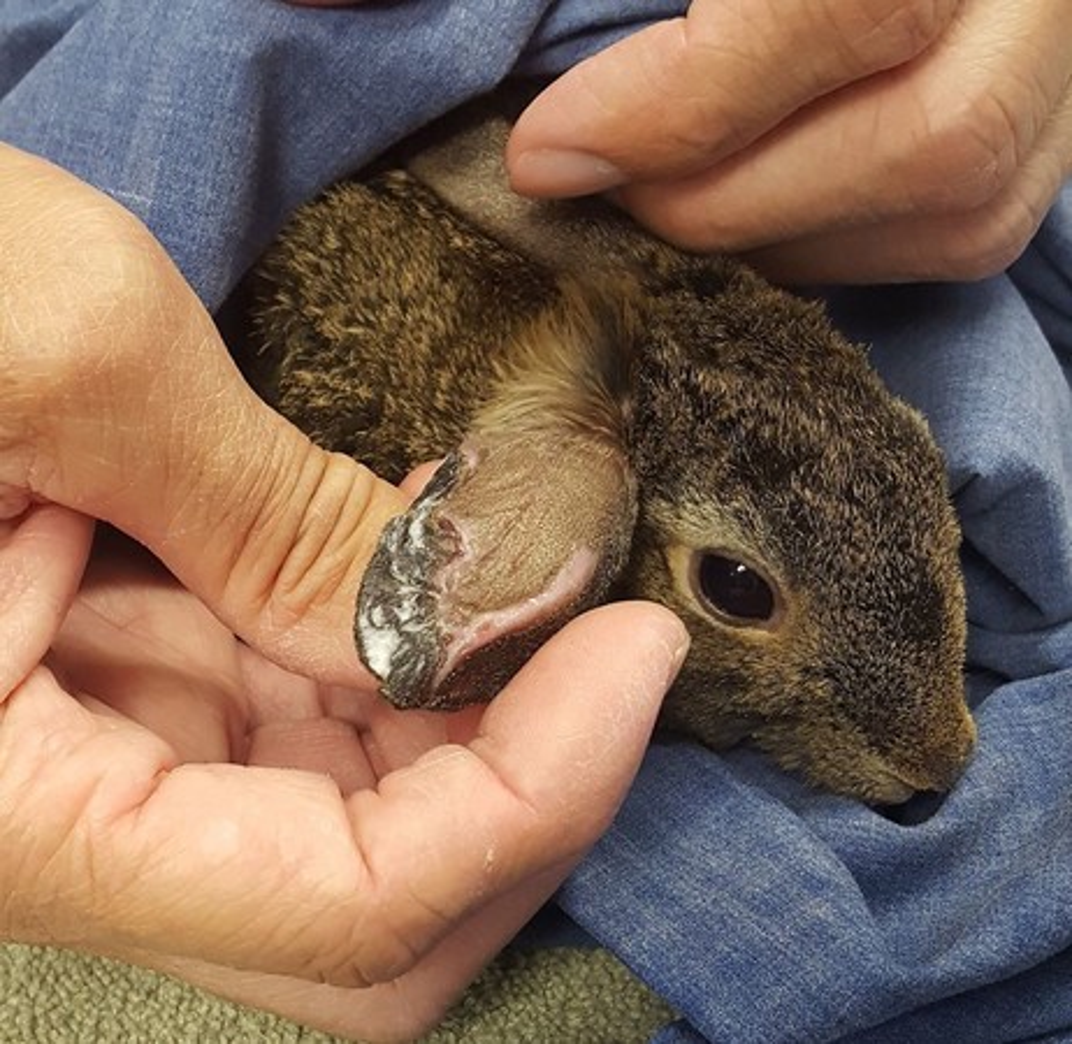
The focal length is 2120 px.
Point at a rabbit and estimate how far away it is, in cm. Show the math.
Pixel: (620, 460)
Opposite edges: (286, 230), (968, 711)
Apparent span = √((968 − 286)² + (711 − 230)²) = 835 px
Physical span ≈ 10.5 cm
Distance from the camera = focal length × physical span ÷ apparent span = 2120 × 10.5 ÷ 835 = 26.7 cm
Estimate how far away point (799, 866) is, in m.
0.27
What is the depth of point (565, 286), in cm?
28.1
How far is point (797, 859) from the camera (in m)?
0.27
